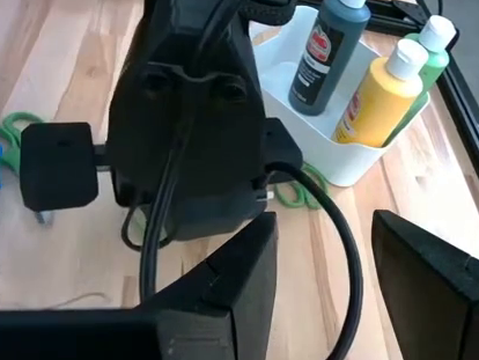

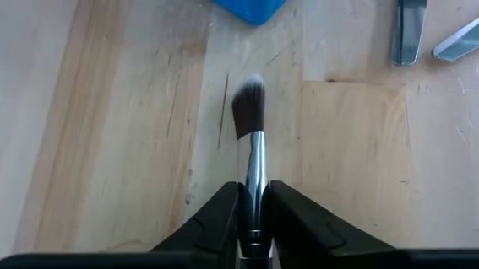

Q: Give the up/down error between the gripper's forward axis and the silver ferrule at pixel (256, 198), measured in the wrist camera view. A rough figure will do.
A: Up 9 millimetres
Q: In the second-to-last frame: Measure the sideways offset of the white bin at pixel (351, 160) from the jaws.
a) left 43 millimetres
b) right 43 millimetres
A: b
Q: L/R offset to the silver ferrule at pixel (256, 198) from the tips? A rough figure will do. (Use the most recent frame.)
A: Left 2 millimetres
